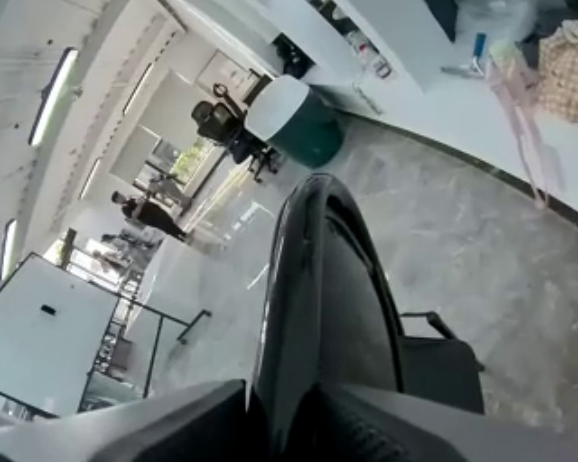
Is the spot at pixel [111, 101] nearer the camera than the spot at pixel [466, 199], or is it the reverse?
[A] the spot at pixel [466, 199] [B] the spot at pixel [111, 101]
A
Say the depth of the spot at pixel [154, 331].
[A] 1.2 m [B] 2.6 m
B
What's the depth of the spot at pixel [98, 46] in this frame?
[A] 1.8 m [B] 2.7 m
B
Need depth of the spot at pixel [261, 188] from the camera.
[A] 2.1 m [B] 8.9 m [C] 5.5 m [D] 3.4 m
D
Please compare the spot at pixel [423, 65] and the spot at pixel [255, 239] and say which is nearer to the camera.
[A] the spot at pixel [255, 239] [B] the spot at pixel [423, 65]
B
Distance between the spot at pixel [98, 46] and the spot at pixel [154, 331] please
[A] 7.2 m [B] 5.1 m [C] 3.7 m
C
